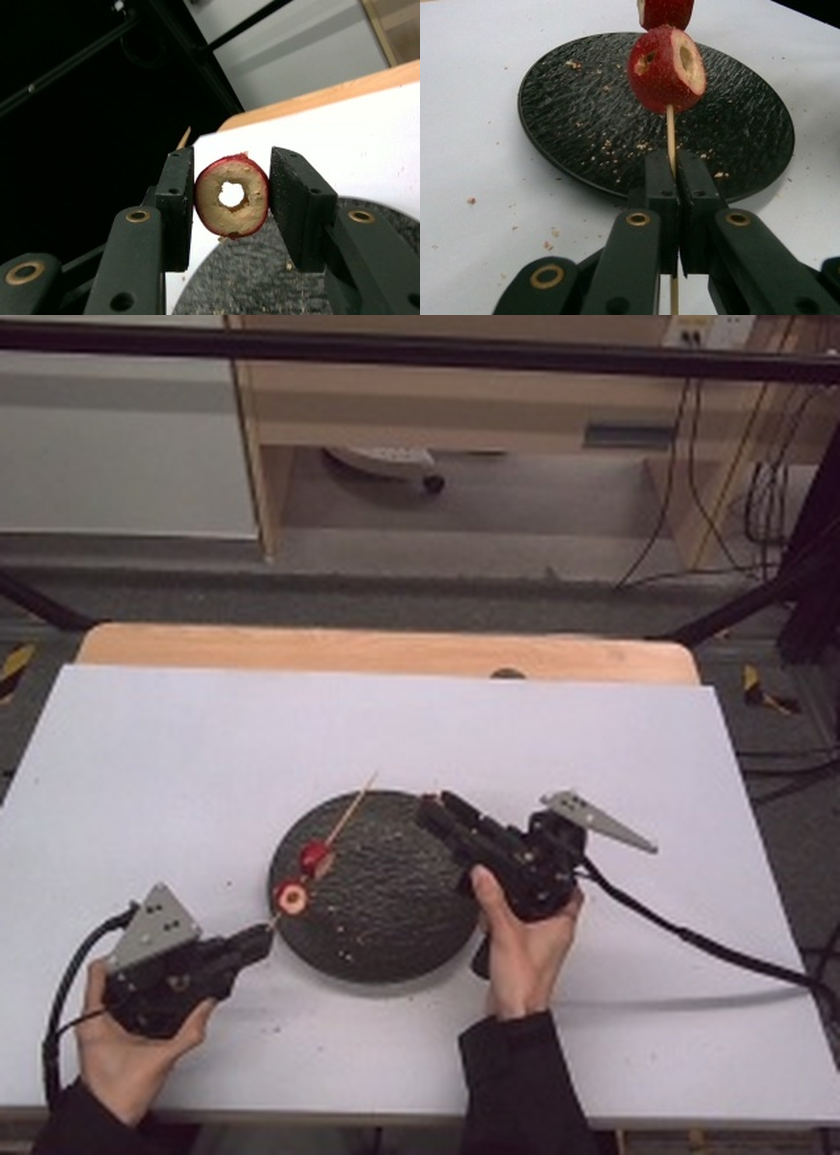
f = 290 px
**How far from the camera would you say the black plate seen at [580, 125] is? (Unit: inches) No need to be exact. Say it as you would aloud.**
Eight inches

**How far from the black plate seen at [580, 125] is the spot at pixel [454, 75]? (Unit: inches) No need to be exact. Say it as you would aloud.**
Five inches

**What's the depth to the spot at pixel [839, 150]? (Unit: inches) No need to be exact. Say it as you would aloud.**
Nine inches

